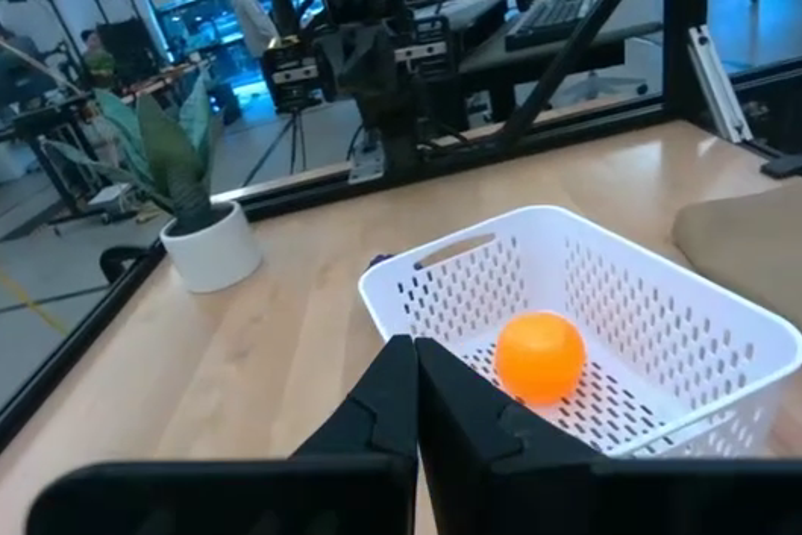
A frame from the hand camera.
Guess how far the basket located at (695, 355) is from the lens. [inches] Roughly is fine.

~10 in

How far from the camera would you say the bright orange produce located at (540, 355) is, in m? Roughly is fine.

~0.28 m

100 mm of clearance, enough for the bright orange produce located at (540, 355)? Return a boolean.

True

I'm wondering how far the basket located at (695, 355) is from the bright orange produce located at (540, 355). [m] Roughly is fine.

~0.07 m

